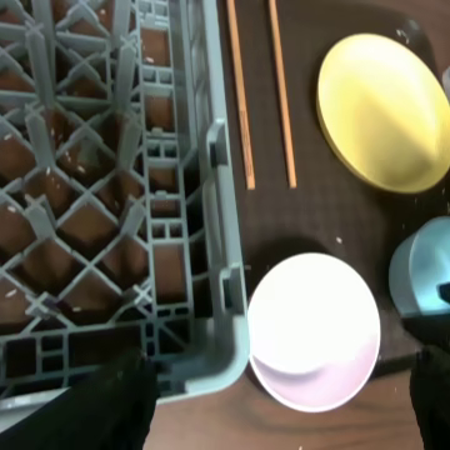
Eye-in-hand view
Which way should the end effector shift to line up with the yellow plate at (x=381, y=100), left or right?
right
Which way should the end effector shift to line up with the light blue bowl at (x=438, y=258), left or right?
right
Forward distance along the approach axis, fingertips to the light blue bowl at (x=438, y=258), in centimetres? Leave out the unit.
24.9
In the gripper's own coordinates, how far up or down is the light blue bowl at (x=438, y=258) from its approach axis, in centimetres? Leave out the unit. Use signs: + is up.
-11.8
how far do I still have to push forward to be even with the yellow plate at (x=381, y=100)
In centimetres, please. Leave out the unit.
40.1
